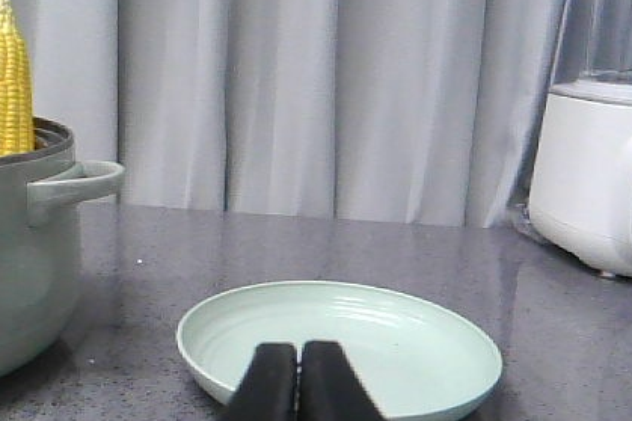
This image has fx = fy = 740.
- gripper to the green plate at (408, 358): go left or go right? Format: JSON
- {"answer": "right"}
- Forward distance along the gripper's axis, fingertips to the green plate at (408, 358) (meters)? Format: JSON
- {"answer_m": 0.313}
